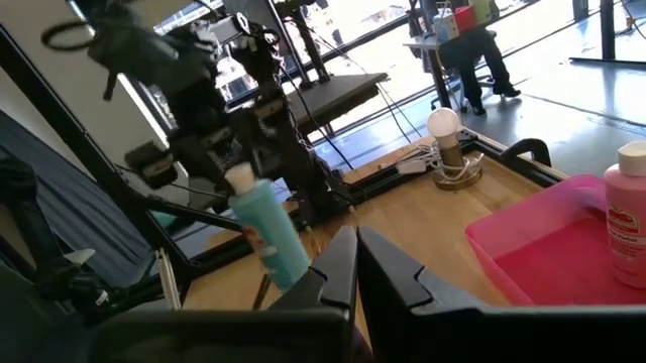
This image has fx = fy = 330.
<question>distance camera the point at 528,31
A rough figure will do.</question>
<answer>approx. 3.44 m</answer>
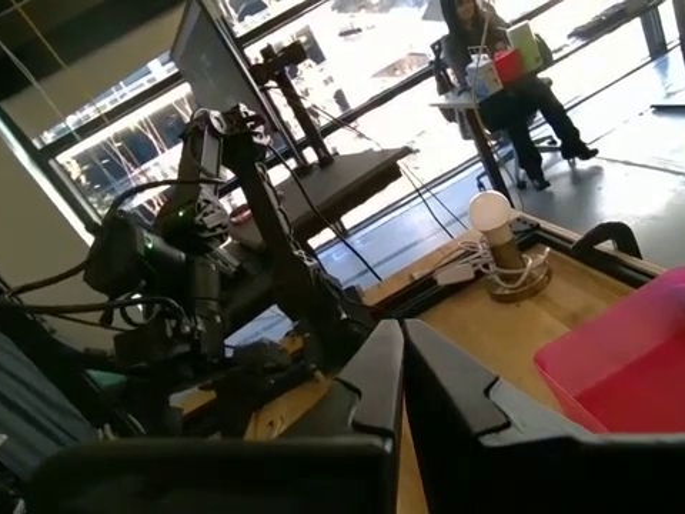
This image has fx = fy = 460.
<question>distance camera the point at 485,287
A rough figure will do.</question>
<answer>approx. 0.69 m</answer>
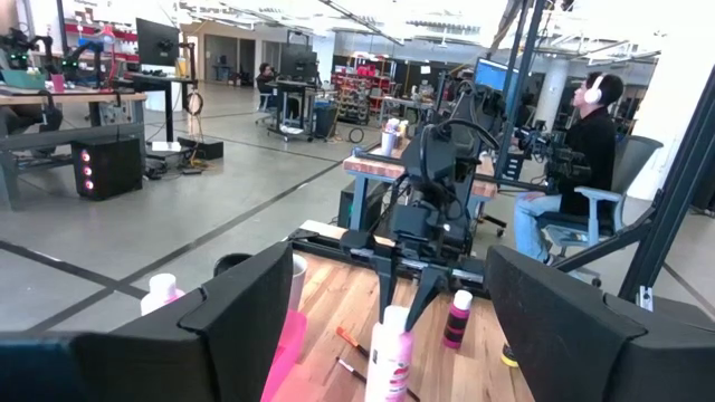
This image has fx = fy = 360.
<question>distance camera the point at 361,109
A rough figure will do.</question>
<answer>approx. 5.62 m</answer>
